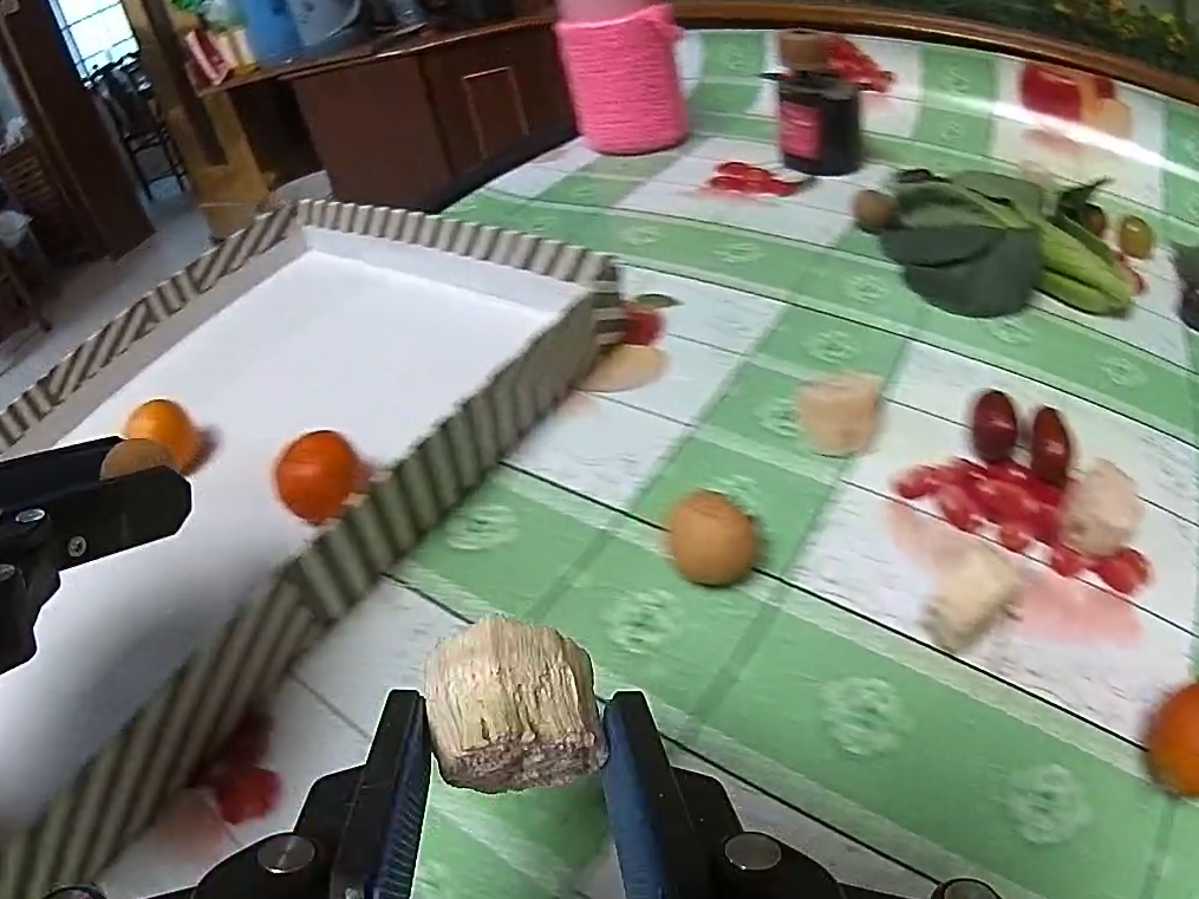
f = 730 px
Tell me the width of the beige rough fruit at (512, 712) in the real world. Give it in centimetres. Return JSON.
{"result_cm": 2.6}
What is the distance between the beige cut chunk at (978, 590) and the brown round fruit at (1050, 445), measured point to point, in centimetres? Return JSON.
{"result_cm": 8.0}
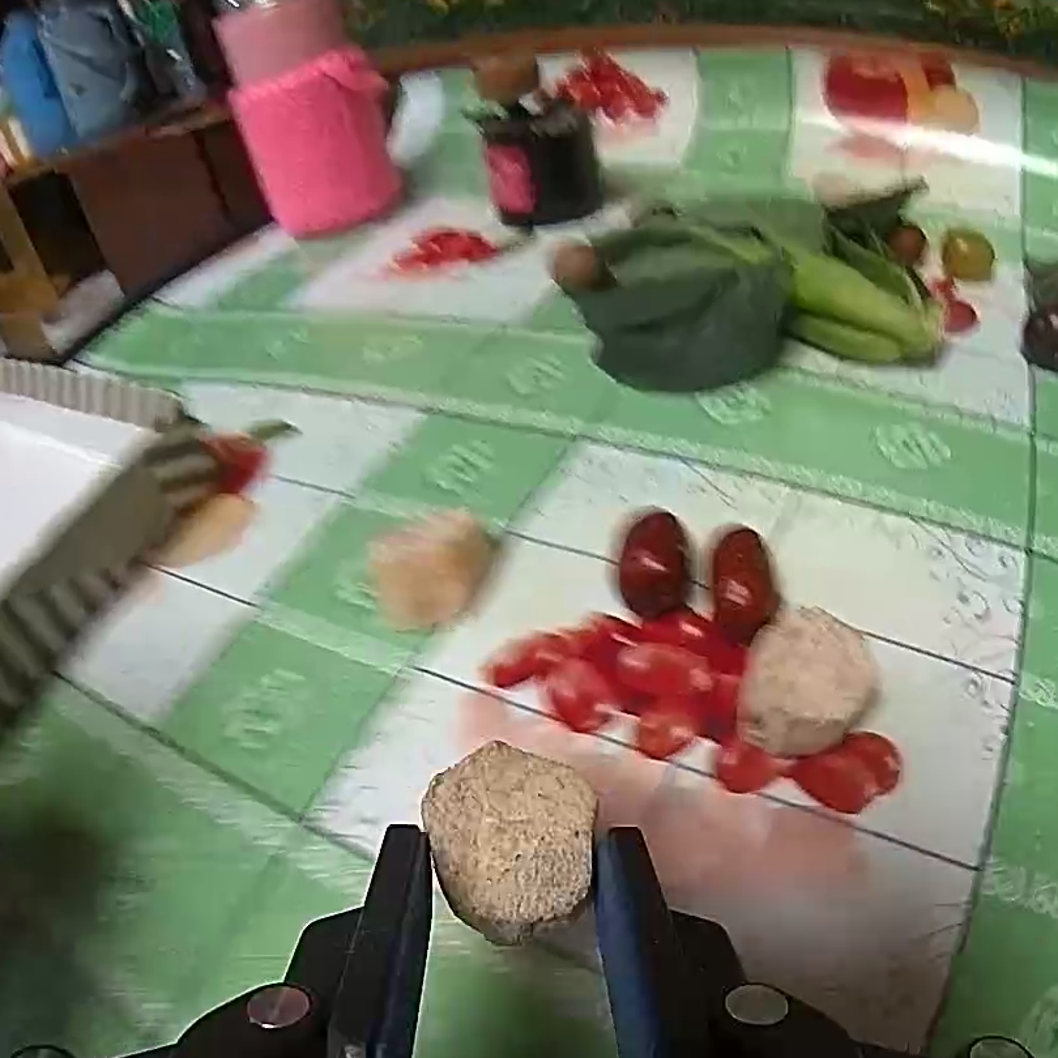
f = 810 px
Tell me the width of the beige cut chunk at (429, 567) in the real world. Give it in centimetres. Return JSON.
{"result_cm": 3.1}
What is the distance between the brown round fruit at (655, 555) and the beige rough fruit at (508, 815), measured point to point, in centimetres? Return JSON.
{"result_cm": 8.5}
